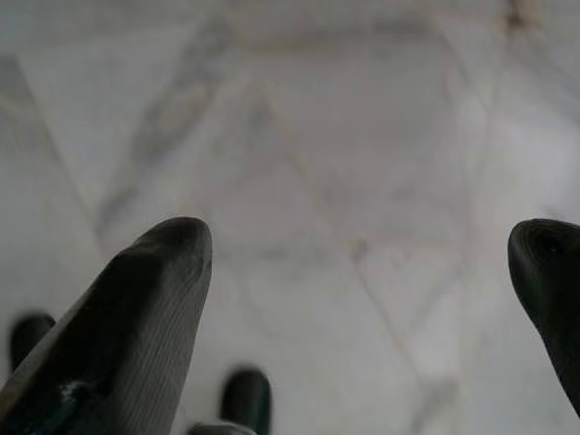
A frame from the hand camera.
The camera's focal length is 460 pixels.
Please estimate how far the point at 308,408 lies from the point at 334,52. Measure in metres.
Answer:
0.577 metres
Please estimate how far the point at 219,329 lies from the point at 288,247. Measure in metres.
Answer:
0.150 metres
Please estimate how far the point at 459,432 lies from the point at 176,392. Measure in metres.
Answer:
0.669 metres
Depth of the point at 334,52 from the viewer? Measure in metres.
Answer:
0.796 metres
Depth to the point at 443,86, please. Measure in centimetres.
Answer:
77.5 centimetres
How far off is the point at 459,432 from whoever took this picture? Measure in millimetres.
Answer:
643 millimetres
